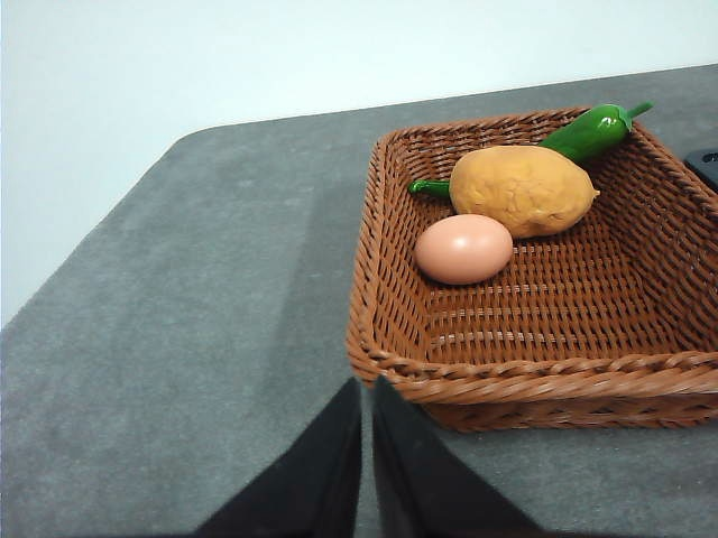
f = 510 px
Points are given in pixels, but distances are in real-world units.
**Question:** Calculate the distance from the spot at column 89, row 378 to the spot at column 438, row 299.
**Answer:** Roughly 8.6 inches.

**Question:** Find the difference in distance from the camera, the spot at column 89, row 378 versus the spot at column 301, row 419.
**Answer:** Roughly 1.9 inches.

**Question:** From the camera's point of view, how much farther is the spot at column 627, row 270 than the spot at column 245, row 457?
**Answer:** Roughly 2.7 inches.

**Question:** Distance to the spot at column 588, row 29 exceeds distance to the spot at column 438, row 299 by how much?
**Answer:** Roughly 13.5 inches.

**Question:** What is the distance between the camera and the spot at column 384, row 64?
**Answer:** Roughly 26.8 inches.

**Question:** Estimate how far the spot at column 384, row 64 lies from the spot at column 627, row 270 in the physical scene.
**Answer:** Roughly 18.8 inches.

